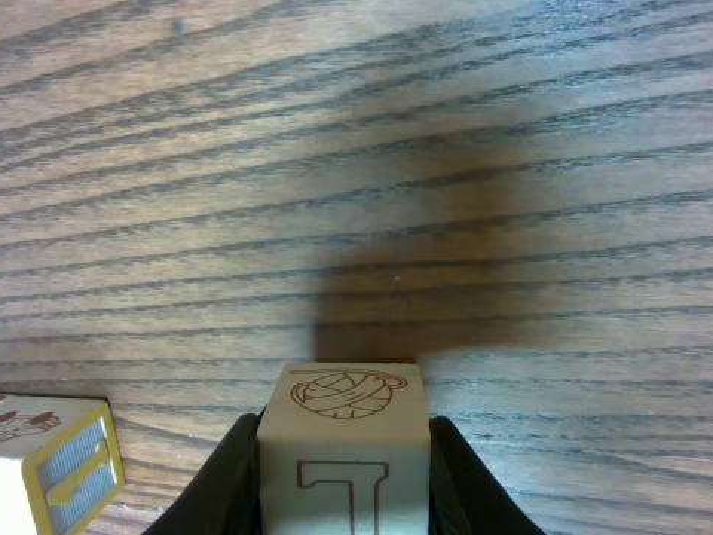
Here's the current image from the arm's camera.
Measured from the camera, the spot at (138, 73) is 115 mm away.
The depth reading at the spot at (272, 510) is 63 mm.
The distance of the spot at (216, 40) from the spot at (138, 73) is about 22 mm.
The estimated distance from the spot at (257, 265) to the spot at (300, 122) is 36 mm.
